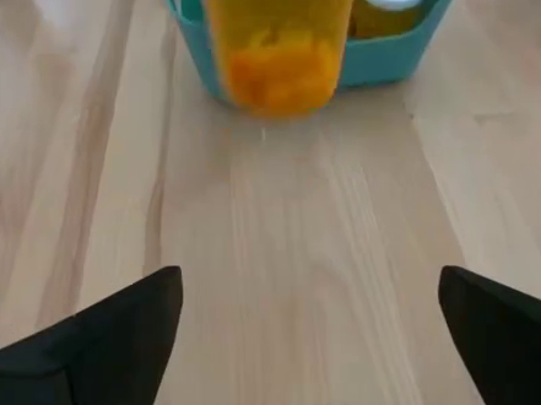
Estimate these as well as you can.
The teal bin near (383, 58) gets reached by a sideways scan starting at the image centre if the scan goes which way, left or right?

Right.

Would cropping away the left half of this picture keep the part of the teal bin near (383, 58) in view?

Yes.

